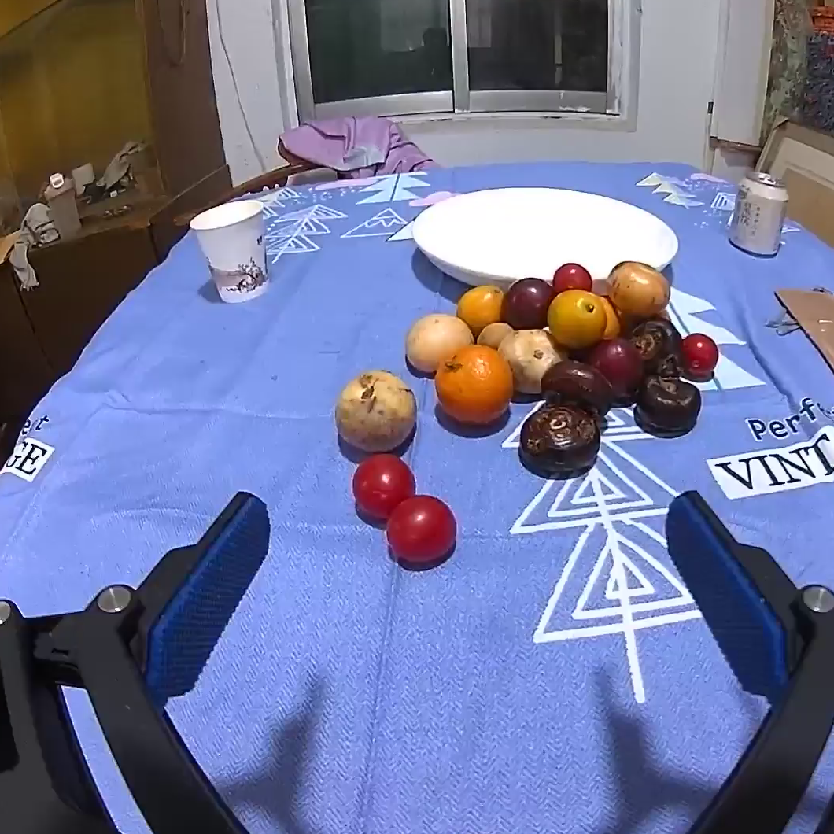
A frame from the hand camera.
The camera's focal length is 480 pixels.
Suppose a lens blur is added that grows stronger with distance from the camera. Which of the red fruit @ 423,524 or the paper cup would be less blurred?
Answer: The red fruit
From the camera's view, which side of the paper cup should you push, left or right, to slide it away from the red fruit @ 423,524?
Answer: Right
If you cut the photo in half but wanted to keep the paper cup, which half would you throw away, right or left?
Answer: Right
